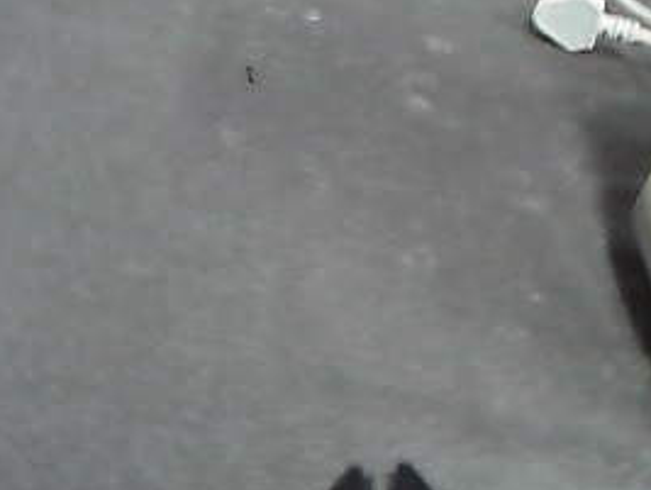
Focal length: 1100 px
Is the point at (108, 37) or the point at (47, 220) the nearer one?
Closer: the point at (47, 220)
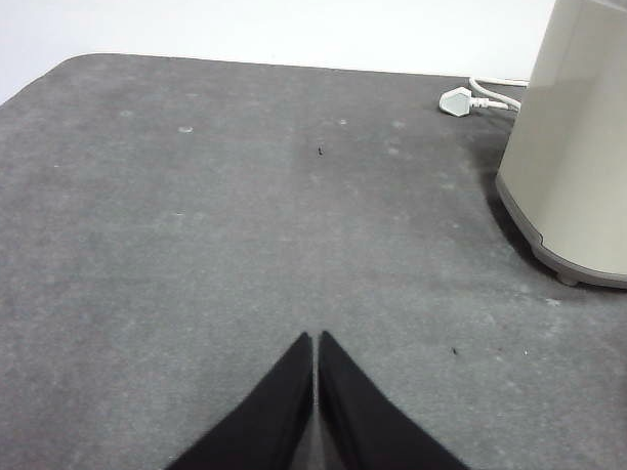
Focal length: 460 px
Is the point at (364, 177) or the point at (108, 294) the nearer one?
Closer: the point at (108, 294)
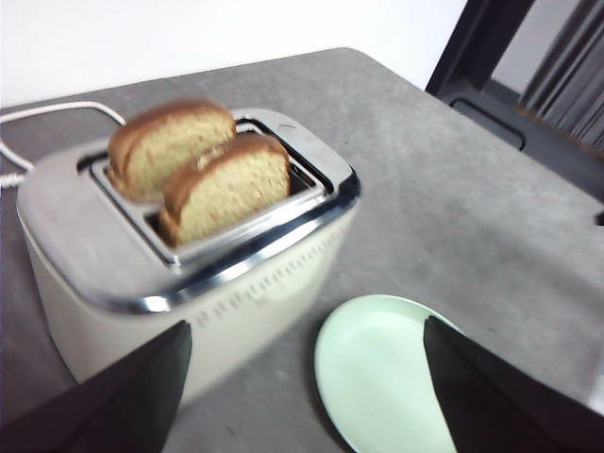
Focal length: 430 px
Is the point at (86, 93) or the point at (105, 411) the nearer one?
Closer: the point at (105, 411)
